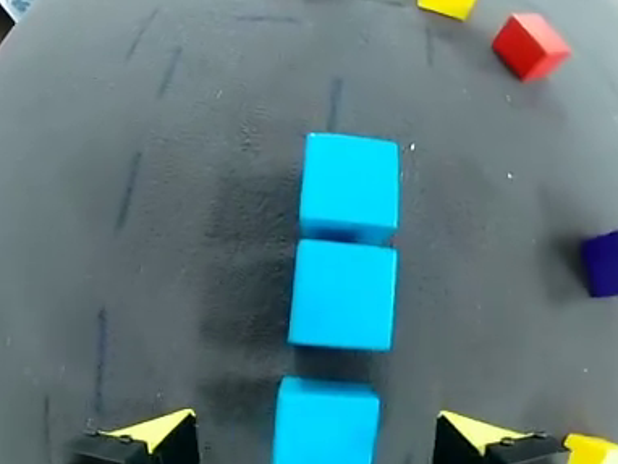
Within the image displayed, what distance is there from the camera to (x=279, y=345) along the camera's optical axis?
0.392 ft

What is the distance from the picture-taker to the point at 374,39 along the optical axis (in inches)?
6.29

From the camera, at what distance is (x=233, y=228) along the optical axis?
130 millimetres

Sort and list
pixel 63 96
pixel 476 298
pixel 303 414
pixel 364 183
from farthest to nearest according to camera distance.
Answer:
pixel 63 96 > pixel 476 298 > pixel 364 183 > pixel 303 414

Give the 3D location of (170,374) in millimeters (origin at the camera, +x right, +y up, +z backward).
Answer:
(-54, -53, -115)

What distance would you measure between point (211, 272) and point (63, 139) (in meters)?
0.115

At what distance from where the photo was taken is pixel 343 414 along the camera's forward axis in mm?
85

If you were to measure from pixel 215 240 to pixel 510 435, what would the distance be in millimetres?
120

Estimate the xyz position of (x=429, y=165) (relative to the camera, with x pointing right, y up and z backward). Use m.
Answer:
(0.051, 0.030, -0.140)

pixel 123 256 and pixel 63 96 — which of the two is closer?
pixel 123 256

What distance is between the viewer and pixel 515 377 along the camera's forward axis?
0.383ft

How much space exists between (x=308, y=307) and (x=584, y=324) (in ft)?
0.464

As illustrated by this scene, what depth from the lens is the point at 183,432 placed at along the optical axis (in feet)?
0.286

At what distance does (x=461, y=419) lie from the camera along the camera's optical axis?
3.29 inches

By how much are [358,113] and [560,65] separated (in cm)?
16.8

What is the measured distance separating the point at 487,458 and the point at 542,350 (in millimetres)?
89

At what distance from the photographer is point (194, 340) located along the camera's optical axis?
0.390 ft

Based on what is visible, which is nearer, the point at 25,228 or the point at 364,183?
the point at 364,183

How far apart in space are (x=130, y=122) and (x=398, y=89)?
5.04 inches

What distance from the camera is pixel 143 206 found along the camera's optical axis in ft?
0.434

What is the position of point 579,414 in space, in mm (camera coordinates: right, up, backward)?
(137, -84, -111)

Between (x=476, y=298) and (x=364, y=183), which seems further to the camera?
(x=476, y=298)

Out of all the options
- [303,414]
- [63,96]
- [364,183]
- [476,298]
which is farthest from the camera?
[63,96]
